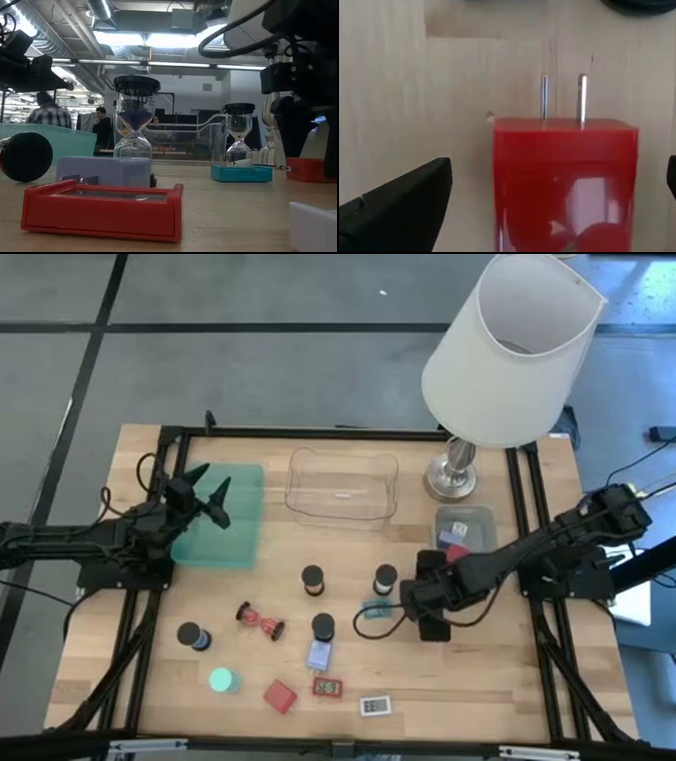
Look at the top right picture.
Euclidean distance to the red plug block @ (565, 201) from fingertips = 0.016 m.
